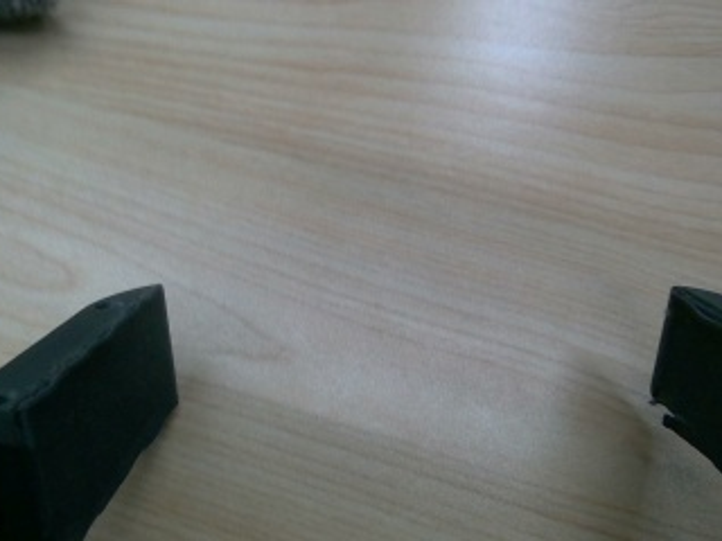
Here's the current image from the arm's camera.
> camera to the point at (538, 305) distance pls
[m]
0.108 m.
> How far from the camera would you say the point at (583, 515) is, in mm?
88 mm.
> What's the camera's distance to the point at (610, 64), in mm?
149 mm.
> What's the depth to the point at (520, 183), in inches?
4.9 in.
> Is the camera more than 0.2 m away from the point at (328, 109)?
No.
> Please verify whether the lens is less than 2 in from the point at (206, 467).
No.
